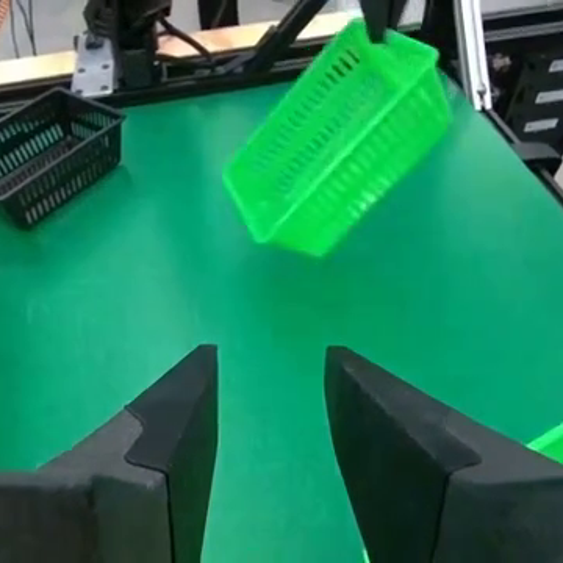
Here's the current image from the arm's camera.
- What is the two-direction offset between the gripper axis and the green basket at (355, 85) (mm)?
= right: 86, then up: 68
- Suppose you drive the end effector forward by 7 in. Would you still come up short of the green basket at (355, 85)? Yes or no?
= Yes.
